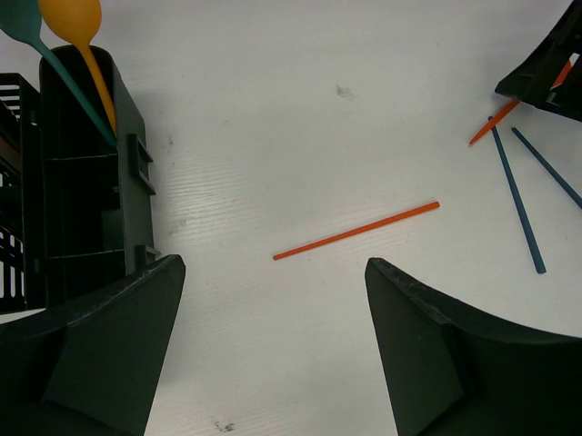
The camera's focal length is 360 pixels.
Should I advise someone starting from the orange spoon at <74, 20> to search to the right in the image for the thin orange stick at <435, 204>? yes
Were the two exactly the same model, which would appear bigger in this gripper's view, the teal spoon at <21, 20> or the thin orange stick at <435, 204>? the teal spoon
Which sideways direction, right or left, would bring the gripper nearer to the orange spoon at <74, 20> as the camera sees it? left
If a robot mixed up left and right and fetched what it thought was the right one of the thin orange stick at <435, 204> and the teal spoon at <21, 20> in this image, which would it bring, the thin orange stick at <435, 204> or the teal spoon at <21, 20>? the teal spoon
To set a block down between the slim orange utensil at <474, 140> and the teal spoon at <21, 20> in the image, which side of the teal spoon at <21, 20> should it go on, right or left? right
